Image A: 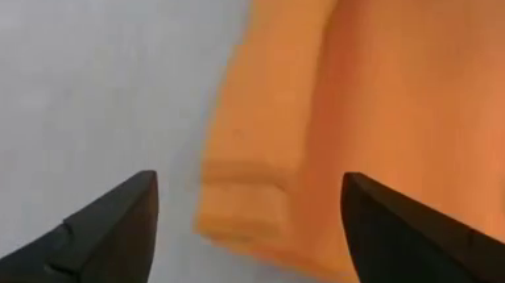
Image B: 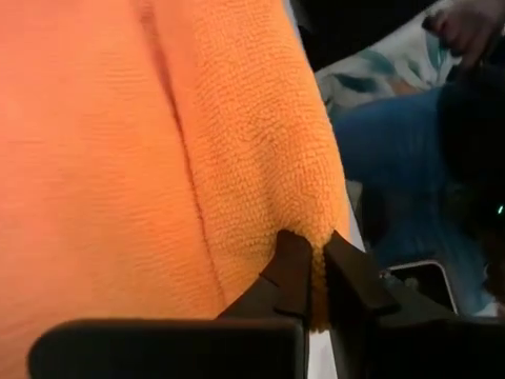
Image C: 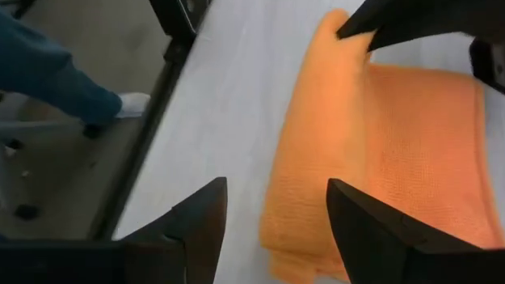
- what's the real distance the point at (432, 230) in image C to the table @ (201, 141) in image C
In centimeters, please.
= 15.5
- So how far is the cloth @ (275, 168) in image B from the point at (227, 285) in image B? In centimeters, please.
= 4.7
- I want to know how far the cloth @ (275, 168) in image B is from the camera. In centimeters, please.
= 11.3
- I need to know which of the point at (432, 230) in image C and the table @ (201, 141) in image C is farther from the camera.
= table @ (201, 141) in image C
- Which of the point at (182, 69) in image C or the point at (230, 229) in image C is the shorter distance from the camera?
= point at (230, 229) in image C
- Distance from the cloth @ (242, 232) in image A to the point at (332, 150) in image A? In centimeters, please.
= 5.1
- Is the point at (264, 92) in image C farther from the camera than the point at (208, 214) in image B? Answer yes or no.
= yes
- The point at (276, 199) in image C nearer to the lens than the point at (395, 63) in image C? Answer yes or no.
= yes
